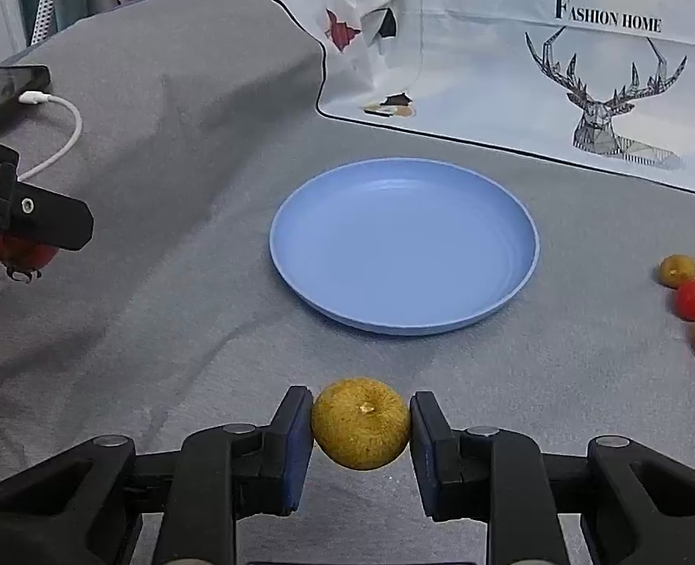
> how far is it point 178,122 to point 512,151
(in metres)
0.321 metres
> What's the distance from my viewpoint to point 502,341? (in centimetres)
37.4 centimetres
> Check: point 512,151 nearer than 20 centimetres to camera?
Nope
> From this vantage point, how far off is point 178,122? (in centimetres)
42.4 centimetres
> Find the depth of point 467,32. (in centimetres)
65.0 centimetres
